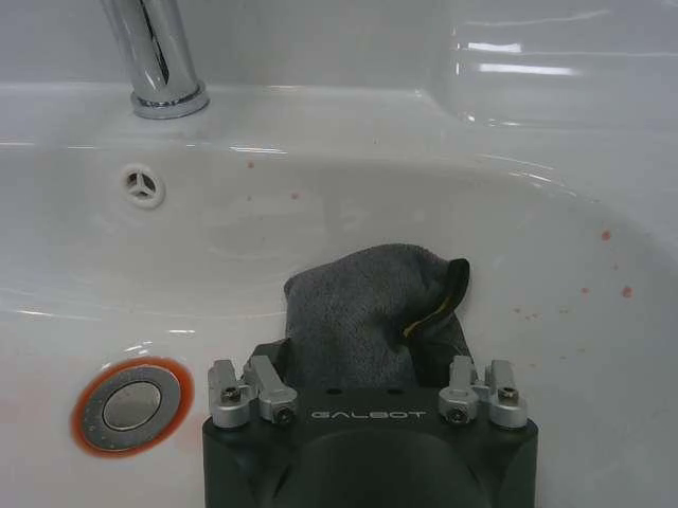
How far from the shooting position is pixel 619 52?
256 millimetres

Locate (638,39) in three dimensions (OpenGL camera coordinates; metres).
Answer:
(0.188, 0.135, -0.254)

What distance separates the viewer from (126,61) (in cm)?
25.4

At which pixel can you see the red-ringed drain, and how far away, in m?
(130,404), 0.261 m

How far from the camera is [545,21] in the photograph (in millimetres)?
257

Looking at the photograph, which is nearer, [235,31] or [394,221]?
[394,221]

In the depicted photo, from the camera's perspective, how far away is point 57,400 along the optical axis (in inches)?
10.25

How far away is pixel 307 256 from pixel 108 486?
17.0 centimetres

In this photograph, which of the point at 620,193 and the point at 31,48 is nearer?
the point at 620,193

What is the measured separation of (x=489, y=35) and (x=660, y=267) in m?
0.180

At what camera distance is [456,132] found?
25.4 centimetres

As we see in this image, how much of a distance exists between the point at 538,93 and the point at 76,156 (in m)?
0.290

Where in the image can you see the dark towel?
[366, 314]

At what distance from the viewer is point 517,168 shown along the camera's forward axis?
0.737 feet

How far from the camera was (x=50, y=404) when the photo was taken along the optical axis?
259 mm

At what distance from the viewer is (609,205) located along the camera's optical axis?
19.3 cm

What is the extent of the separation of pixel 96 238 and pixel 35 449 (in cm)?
13.0

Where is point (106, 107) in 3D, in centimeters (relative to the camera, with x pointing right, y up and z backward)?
(-15.9, 10.5, -28.6)

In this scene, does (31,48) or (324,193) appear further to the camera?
(31,48)
